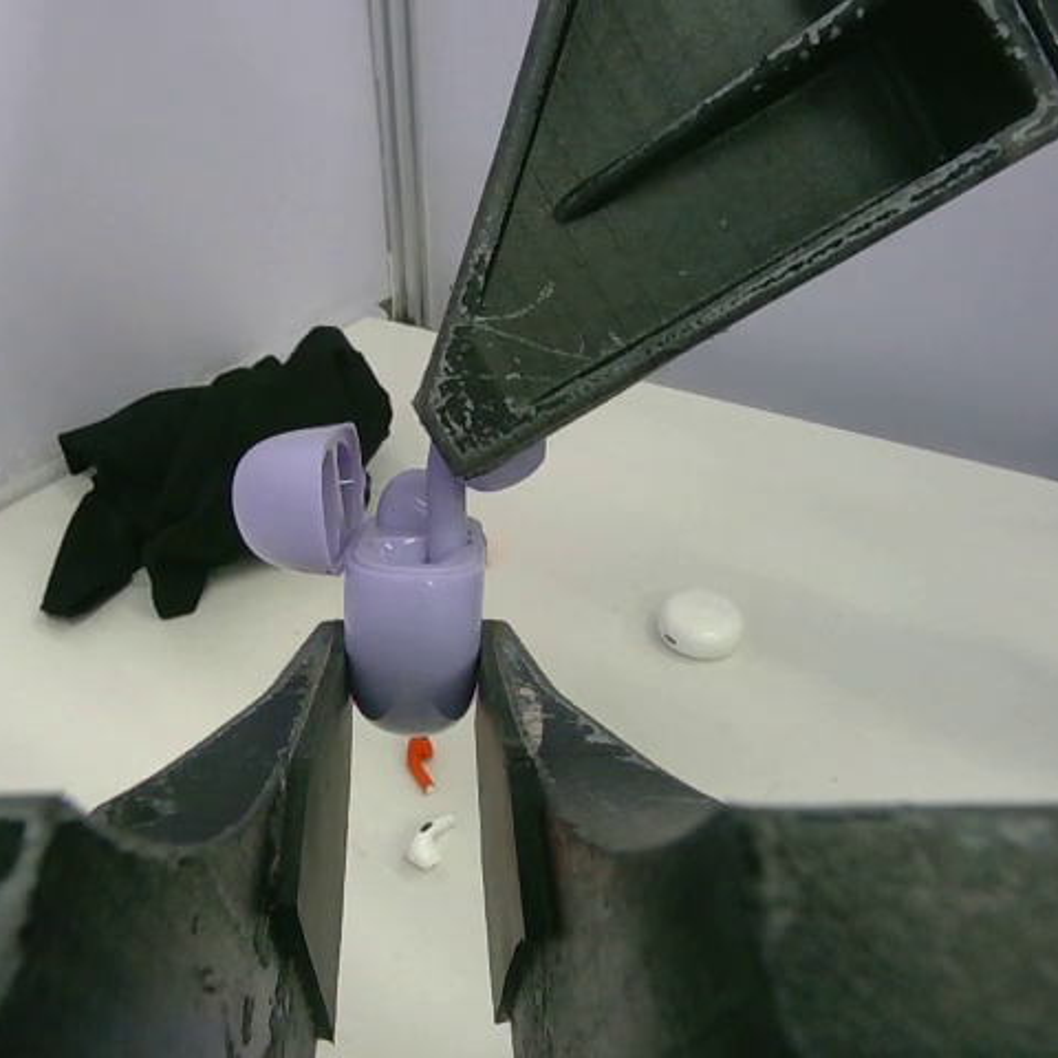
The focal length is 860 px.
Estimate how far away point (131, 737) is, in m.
0.467
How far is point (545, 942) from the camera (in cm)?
7.1
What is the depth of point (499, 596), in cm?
55.0
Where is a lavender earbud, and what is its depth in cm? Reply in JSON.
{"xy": [419, 508], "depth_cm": 12.6}
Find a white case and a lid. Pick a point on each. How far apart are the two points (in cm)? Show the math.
White case: pixel (699, 624), depth ≈ 49.4 cm
Lid: pixel (303, 497), depth ≈ 12.0 cm
Offset in the image plane ≈ 18.4 cm
Depth offset = 49.4 − 12.0 = 37.4 cm
Total distance = √(offset in the image plane² + depth offset²) = √(18.4² + 37.4²) = 41.7 cm
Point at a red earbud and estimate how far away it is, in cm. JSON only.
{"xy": [419, 763], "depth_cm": 43.6}
